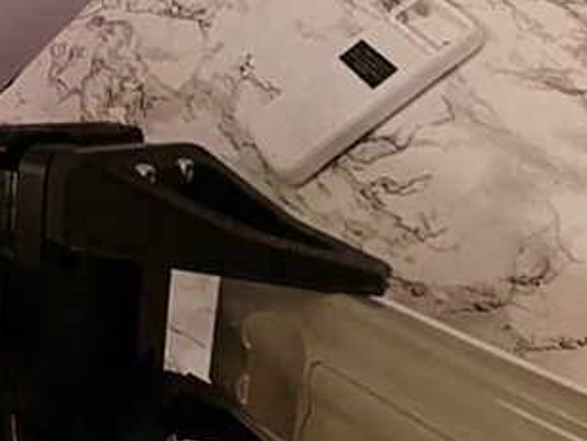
(1) Depth reading at the point at x=538, y=181? Reply in plain English.
Solution: I'd say 28.5 centimeters.
(2) The point at x=265, y=208 is how far from the camera? Reply in plain English.
Solution: Estimated at 17.0 centimeters.
(3) What distance is the point at x=522, y=254 from the camera at? Reply in plain English.
Solution: Close to 27.2 centimeters.
(4) Let me know the depth of the point at x=505, y=0. Reply in plain English.
Solution: 34.9 centimeters or so.
